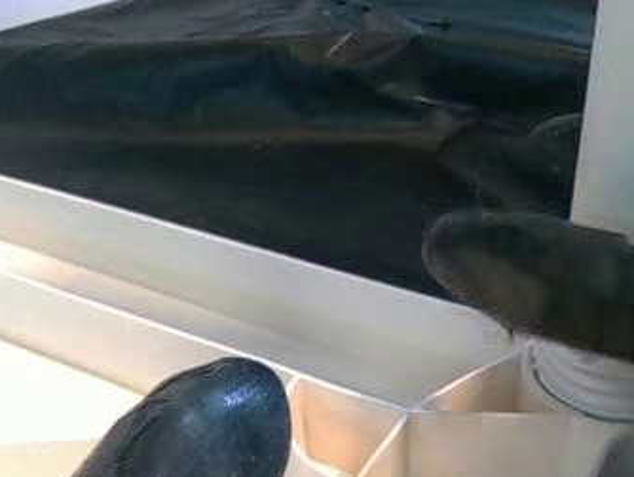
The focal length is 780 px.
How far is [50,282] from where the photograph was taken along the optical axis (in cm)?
29.5

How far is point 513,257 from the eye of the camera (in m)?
0.17

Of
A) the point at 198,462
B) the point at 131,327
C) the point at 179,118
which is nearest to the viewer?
the point at 198,462

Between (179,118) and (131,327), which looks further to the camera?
(179,118)

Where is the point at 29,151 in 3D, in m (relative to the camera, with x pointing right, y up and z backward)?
(-0.132, 0.039, -0.393)

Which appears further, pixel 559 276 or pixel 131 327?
pixel 131 327

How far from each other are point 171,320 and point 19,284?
0.154 feet

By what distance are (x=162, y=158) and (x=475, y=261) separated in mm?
236

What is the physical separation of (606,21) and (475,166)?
197 mm

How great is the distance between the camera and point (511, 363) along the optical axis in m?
0.21

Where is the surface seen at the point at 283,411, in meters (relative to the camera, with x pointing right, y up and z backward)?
(-0.004, -0.023, -0.102)

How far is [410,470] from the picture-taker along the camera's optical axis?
0.19m

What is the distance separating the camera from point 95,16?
63.0 centimetres

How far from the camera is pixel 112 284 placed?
0.951 feet

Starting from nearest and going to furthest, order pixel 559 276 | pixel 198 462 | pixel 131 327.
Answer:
pixel 198 462 → pixel 559 276 → pixel 131 327

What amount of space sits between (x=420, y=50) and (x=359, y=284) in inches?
9.12

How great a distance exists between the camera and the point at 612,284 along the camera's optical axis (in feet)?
0.53

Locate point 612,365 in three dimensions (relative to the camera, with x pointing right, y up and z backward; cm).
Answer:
(7.3, -3.1, -18.5)

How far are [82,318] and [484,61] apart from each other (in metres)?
0.27

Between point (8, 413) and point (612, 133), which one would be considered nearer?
point (612, 133)

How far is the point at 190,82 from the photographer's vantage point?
0.42 meters

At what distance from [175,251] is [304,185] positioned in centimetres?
11.2

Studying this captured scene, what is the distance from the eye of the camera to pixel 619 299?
161mm
